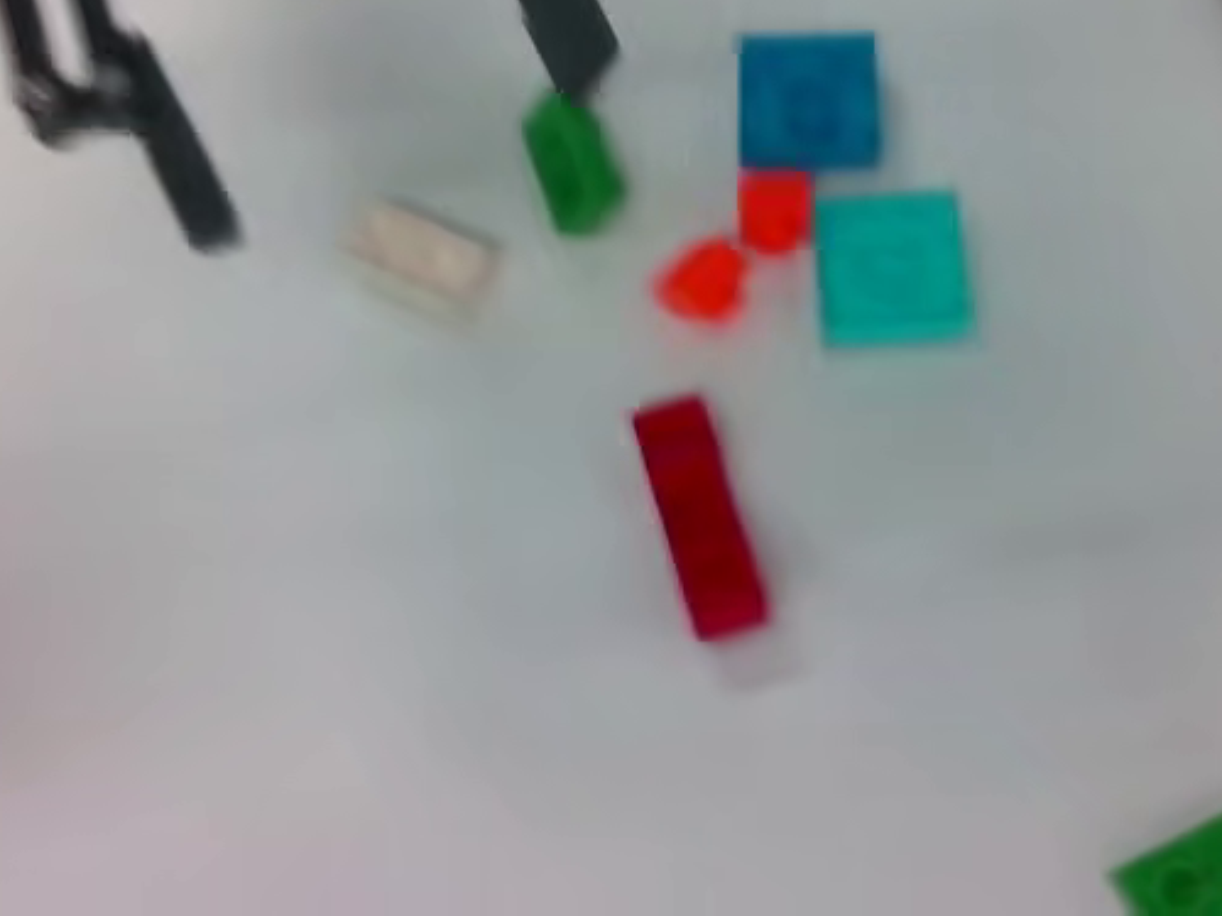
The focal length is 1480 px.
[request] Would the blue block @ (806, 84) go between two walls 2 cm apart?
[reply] No.
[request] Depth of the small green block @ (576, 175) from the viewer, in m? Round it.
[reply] 0.33
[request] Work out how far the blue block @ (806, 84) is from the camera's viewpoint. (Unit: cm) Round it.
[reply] 34
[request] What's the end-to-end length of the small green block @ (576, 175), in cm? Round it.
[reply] 3
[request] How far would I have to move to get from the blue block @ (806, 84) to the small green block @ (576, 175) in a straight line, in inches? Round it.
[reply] 2
